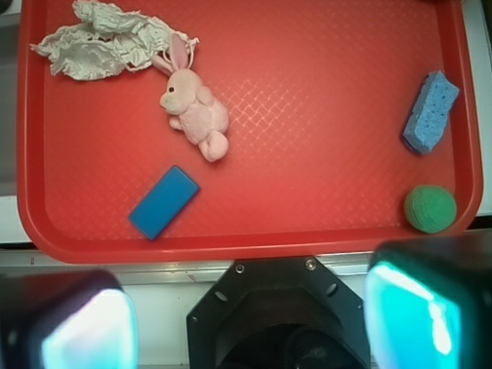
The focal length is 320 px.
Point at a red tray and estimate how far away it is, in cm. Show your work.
Location: (327, 220)
Opposite edges: (19, 100), (473, 100)
Size in the image = 473 - 19 = 454 px
Real size ≈ 41.9 cm
Depth = focal length * real size / size in the image = 320 * 41.9 / 454 = 29.5 cm
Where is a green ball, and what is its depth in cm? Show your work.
Location: (430, 208)
Opposite edges: (405, 209), (457, 209)
Size in the image = 457 - 405 = 52 px
Real size ≈ 4.3 cm
Depth = focal length * real size / size in the image = 320 * 4.3 / 52 = 26.5 cm
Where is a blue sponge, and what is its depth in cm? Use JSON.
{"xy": [430, 111], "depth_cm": 28.9}
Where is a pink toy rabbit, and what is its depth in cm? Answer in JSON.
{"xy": [193, 107], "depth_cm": 27.1}
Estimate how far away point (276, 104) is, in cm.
30.1
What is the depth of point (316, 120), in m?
0.301
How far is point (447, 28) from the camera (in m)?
0.301
